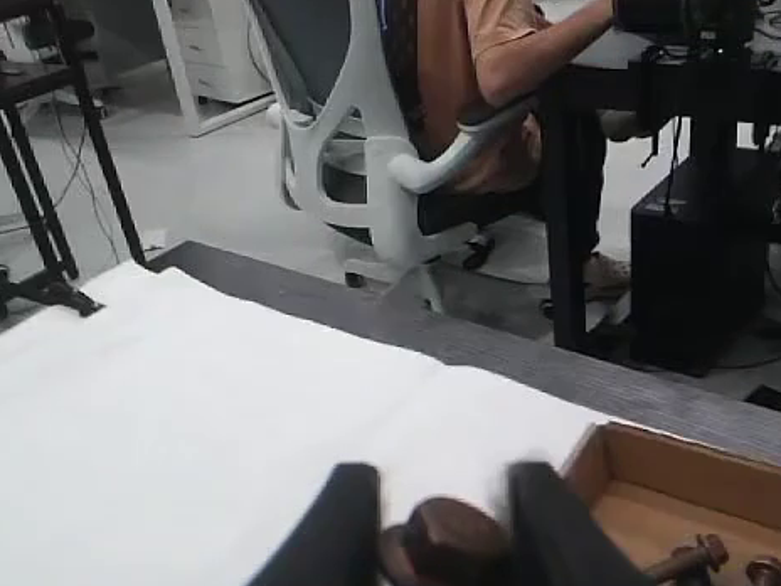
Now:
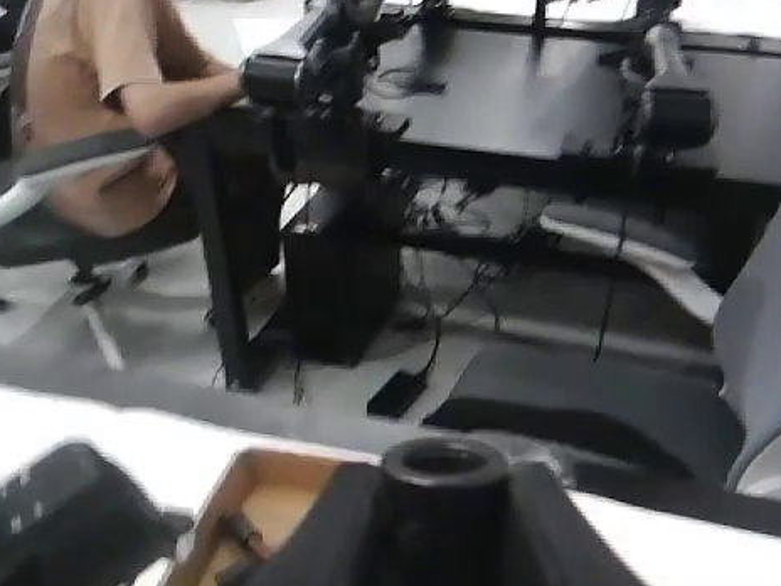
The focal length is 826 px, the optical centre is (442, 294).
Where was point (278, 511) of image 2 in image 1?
[645, 521]
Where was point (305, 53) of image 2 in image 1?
out of view
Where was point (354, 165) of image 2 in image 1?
[738, 114]
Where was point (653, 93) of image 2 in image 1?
out of view
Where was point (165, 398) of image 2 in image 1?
[500, 355]
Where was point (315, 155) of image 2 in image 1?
[688, 106]
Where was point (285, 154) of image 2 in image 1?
[649, 110]
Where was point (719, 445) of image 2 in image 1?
out of view
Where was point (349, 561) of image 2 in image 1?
on the gripper
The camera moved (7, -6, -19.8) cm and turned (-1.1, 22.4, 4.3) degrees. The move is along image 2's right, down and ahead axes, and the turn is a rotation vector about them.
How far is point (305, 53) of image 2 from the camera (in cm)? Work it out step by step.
Match in image 1: out of view, so can't triangulate
Depth by eye ≈ 120.0 cm
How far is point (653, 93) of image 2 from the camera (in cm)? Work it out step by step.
Match in image 1: out of view, so can't triangulate
Depth by eye ≈ 107.8 cm
